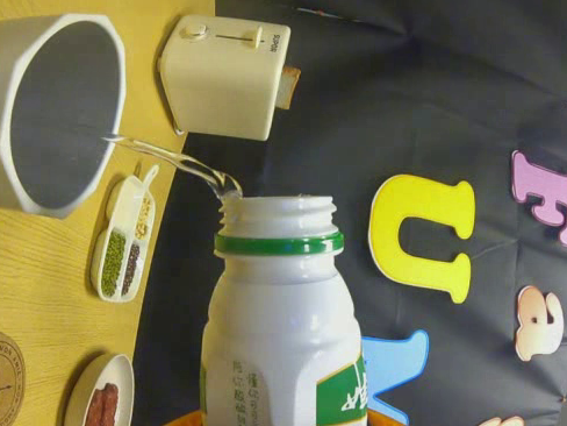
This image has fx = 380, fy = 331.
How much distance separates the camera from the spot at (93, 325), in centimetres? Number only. 38.2
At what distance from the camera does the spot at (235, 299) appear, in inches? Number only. 3.8
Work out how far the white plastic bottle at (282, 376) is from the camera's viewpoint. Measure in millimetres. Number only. 87
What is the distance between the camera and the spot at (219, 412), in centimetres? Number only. 9.5
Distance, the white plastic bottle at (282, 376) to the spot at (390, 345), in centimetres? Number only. 80.8
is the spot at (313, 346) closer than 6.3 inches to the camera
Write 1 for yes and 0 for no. 1
